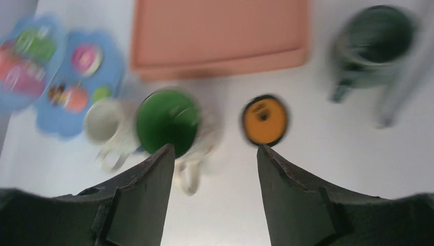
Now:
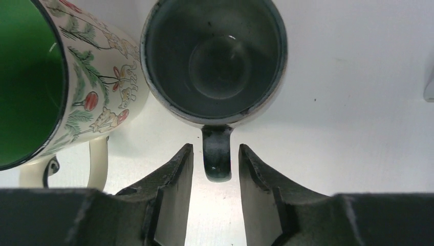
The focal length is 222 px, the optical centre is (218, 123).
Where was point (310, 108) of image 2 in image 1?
[319, 143]
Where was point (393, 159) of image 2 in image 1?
[383, 175]
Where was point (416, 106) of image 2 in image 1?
[390, 139]
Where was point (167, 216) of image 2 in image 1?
on the gripper
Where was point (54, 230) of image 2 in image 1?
on the gripper
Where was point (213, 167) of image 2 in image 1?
moved
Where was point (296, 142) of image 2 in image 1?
[312, 164]
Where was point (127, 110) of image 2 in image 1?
[213, 144]
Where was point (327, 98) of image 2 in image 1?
[329, 137]
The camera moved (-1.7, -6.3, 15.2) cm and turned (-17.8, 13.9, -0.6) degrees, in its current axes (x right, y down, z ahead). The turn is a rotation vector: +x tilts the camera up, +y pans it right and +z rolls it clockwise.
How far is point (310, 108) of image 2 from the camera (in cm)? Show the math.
In image 1: (319, 143)
Lens distortion: small
Corrected for the turn = (319, 143) rotated by (17.8, -13.9, 0.6) degrees = (261, 75)
Parallax in x = 261 - 310 = -49 px
Pixels from centre = 261 - 218 = 43 px
Depth = (focal length * move right - pixels from centre * move ahead) / parallax = (222 * (-1.7) - 43 * 15.2) / (-49) = (-377.4 - 653.6) / (-49) = -1031 / (-49) = 21.0 cm
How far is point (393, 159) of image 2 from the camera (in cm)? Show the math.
In image 1: (383, 175)
Lens distortion: small
Corrected for the turn = (383, 175) rotated by (17.8, -13.9, 0.6) degrees = (308, 104)
Parallax in x = 308 - 393 = -85 px
Pixels from centre = 308 - 218 = 90 px
Depth = (focal length * move right - pixels from centre * move ahead) / parallax = (222 * (-1.7) - 90 * 15.2) / (-85) = (-377.4 - 1368) / (-85) = -1745.4 / (-85) = 20.5 cm
